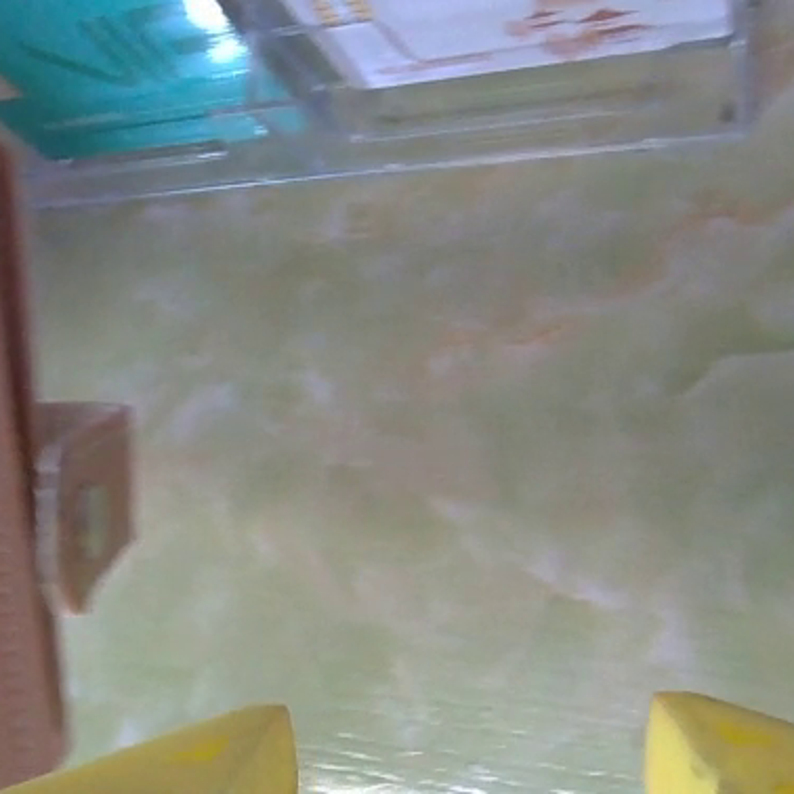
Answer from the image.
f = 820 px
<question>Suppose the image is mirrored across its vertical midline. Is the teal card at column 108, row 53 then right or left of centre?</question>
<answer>right</answer>
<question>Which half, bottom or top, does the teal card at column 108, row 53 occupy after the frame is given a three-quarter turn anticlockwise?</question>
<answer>top</answer>
